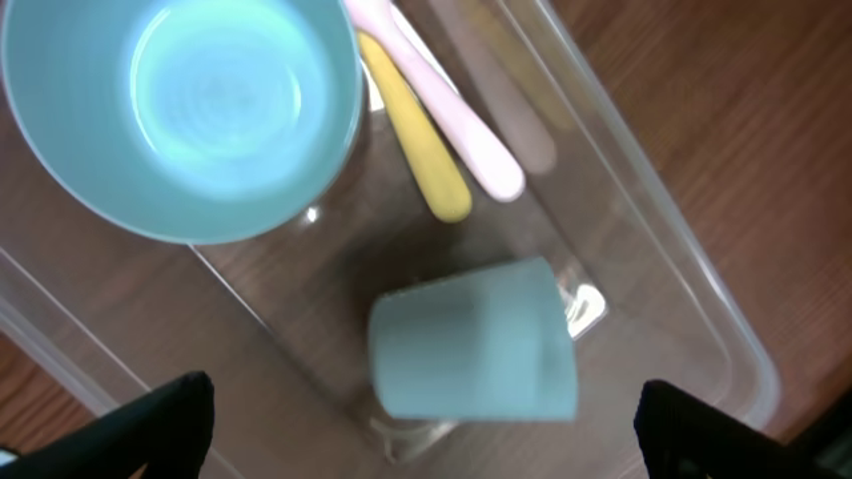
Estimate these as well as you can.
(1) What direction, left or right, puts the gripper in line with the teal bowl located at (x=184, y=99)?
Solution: Left!
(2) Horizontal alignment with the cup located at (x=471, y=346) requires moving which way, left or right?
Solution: Right, that's it.
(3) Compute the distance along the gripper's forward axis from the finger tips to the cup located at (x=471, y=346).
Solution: Around 5.8cm forward.
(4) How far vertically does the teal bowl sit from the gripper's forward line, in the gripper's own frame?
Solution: Looks like 4.4cm up.
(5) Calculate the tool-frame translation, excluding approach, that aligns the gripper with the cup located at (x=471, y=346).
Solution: It's 1.7cm right and 3.5cm down.
